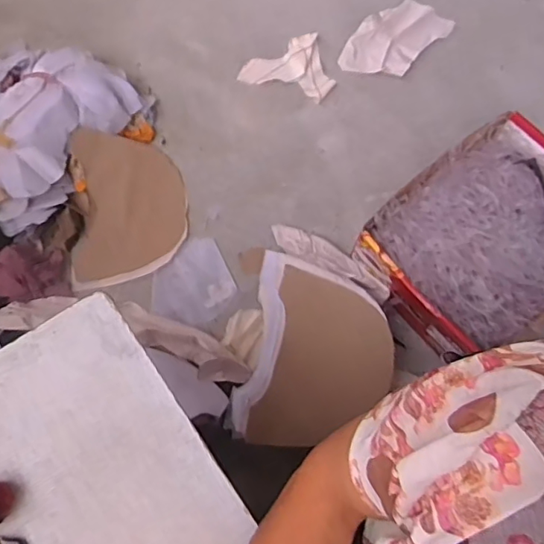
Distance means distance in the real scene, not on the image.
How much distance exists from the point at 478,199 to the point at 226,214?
1.455 feet

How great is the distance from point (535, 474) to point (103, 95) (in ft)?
3.114

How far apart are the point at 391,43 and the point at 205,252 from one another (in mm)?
591

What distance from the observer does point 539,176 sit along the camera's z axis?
926 mm

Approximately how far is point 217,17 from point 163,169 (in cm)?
37.4

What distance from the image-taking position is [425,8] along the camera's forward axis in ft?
3.854

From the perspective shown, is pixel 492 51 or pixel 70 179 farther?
pixel 492 51

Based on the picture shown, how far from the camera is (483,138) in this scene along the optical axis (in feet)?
3.137

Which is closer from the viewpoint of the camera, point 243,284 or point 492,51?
point 243,284

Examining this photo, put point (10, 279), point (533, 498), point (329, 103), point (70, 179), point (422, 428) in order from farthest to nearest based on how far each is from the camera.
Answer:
point (329, 103)
point (70, 179)
point (10, 279)
point (422, 428)
point (533, 498)

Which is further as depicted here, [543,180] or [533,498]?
[543,180]

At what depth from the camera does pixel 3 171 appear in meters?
0.919

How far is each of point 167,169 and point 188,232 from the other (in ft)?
0.434

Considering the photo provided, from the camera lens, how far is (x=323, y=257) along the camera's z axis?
3.122 ft

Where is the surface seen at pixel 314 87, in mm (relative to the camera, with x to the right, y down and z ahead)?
(87, -375, 1110)

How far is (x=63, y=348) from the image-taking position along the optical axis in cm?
50.1

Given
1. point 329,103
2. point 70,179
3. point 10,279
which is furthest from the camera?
point 329,103

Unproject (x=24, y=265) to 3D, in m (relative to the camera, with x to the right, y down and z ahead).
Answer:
(-0.409, -0.010, 0.905)

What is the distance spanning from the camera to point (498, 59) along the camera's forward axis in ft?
3.763

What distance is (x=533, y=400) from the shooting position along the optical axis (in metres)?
0.225

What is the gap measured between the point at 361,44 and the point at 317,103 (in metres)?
0.166

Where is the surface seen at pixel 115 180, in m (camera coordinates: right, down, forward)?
(-0.286, -0.167, 0.997)

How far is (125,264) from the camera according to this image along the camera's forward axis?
0.983m
